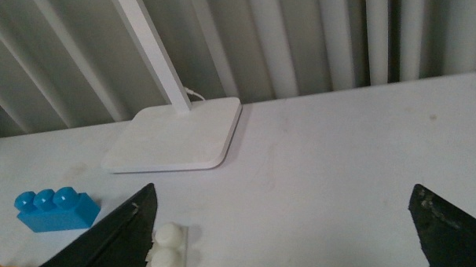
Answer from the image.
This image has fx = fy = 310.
What lateral correction lines the TCP up with the block near (65, 210) in cm?
=> That's 24.4 cm left.
by how far is the block near (65, 210) above or below the gripper axis in the wrist cam image
I need it in cm.
=> Roughly 22.3 cm down.
Question for the scene: gripper goes 40 cm ahead in its facing direction — is the block near (65, 210) still beyond it?
=> no
